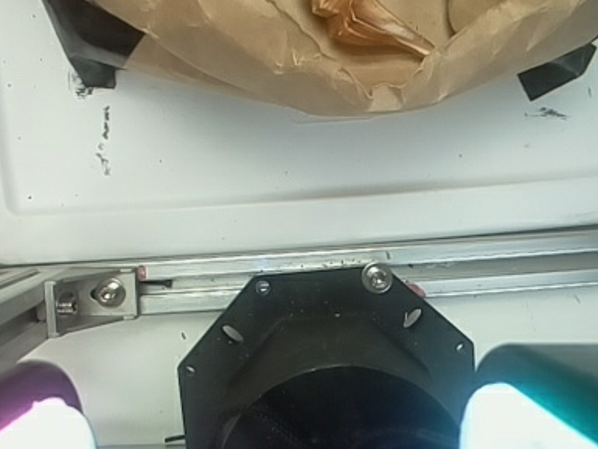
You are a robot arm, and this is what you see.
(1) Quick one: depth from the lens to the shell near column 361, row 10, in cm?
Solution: approx. 25.0cm
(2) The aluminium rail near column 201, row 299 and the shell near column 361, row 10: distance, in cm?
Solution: approx. 17.4cm
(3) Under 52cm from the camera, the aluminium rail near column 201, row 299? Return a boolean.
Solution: true
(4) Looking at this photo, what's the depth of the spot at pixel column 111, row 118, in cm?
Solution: approx. 27.1cm
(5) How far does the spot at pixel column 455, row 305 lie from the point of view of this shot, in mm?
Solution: approx. 292mm
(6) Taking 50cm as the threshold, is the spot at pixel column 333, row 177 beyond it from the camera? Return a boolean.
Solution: false
